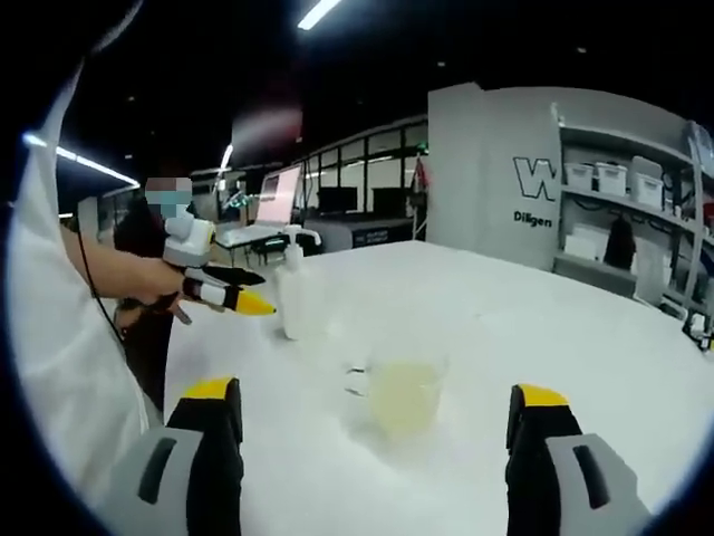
Pixel (x=511, y=115) and pixel (x=173, y=309) differ in depth, and the closer of them is pixel (x=173, y=309).
Seen from the camera, pixel (x=358, y=144) lies at a depth of 4.3m.
The camera's distance to pixel (x=210, y=190) comes out to 4.0m.
